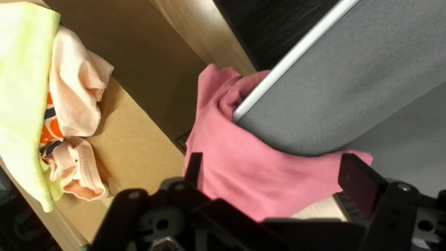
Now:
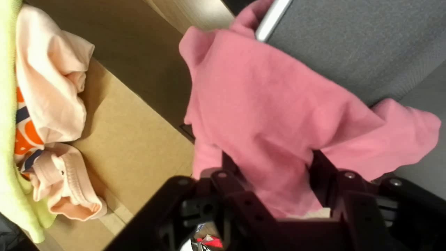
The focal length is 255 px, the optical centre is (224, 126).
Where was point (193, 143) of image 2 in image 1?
[184, 155]
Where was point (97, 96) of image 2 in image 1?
[111, 105]
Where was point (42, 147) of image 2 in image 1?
[61, 139]
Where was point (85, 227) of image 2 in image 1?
[87, 204]
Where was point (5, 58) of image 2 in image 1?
[41, 70]
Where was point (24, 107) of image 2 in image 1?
[52, 108]
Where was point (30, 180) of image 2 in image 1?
[49, 163]
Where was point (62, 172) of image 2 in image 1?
[76, 160]
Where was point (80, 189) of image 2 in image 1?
[89, 176]
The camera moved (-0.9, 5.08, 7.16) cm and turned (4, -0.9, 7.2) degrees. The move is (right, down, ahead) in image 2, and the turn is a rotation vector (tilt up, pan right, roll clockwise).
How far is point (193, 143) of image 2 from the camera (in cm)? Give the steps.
In image 1: (184, 155)
Lens distortion: small
Without the rotation = (184, 155) rotated by (-4, 0.9, -7.2) degrees = (193, 178)
Parallax in y = 178 - 143 = 35 px
Pixels from centre = 178 - 126 = 52 px
Depth = (focal length * move down - pixels from centre * move ahead) / parallax = (255 * 5.08 - 52 * 7.16) / 35 = (1295.4 - 372.32) / 35 = 923.08 / 35 = 26.4 cm
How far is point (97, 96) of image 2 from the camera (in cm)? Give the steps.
In image 1: (111, 105)
Lens distortion: small
Without the rotation = (111, 105) rotated by (-4, 0.9, -7.2) degrees = (115, 137)
Parallax in y = 137 - 96 = 41 px
Pixels from centre = 137 - 126 = 11 px
Depth = (focal length * move down - pixels from centre * move ahead) / parallax = (255 * 5.08 - 11 * 7.16) / 41 = (1295.4 - 78.76) / 41 = 1216.64 / 41 = 29.7 cm
